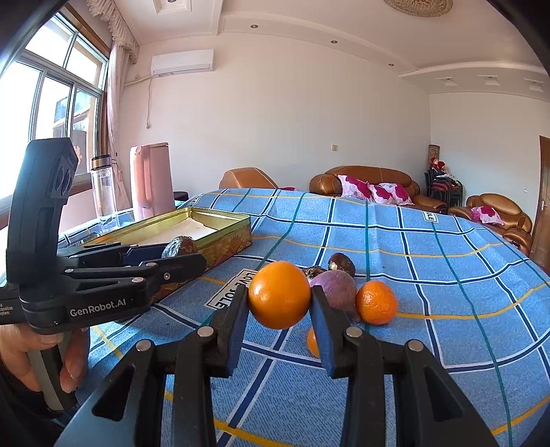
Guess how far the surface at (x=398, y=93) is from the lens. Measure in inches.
It's 107.1 in away.
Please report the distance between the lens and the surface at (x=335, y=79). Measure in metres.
I'd estimate 2.411 m.
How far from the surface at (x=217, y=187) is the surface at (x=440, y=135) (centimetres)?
Straight line: 436.3 cm.
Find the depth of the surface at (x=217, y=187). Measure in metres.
Roughly 2.552 m.
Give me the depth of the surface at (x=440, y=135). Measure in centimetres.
Approximately 296.8 cm.
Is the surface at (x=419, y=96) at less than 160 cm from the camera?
No.
